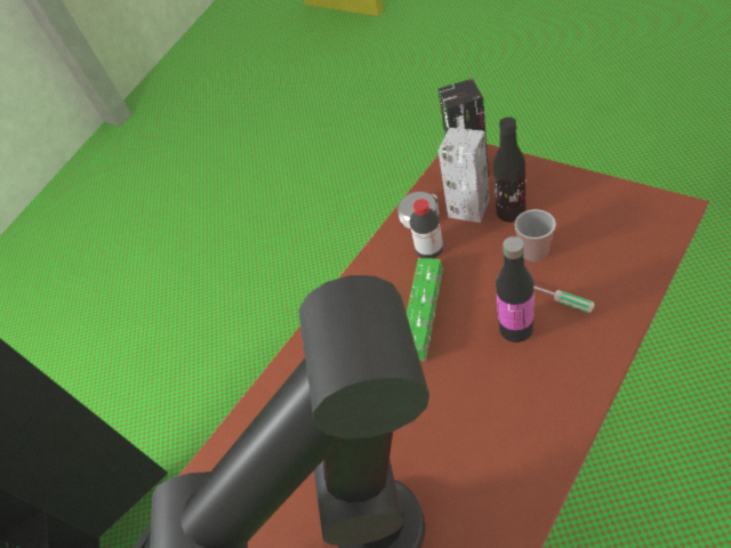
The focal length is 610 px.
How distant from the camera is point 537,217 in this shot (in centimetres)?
115.2

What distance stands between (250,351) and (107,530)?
2.424 ft

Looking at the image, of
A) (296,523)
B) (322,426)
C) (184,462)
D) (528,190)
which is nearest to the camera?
(322,426)

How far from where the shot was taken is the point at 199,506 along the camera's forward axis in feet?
2.016

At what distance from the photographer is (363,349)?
0.502 meters

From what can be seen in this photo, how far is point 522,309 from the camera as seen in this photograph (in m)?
0.993

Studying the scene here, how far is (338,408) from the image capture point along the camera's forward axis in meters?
0.509

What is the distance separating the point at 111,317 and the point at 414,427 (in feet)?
6.215

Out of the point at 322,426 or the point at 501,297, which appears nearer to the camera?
the point at 322,426

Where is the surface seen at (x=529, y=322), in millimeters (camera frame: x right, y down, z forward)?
(279, 82, 1032)

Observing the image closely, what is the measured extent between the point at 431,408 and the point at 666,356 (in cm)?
122.2

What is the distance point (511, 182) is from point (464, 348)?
13.08 inches

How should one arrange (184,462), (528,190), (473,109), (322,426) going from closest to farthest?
(322,426) → (473,109) → (528,190) → (184,462)

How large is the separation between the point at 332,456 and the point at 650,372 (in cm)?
155.4

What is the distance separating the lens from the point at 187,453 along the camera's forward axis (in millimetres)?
2057

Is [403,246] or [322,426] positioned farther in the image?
[403,246]

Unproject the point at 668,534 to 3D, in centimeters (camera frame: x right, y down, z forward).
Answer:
(80.3, 69.1, 160.9)

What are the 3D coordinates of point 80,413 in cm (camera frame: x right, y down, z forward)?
(-77.3, 37.9, 164.7)

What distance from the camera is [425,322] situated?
42.83 inches

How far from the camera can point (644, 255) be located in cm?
112.5

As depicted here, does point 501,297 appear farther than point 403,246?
No

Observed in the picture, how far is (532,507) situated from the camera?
89.5 centimetres

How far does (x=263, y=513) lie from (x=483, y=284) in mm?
684
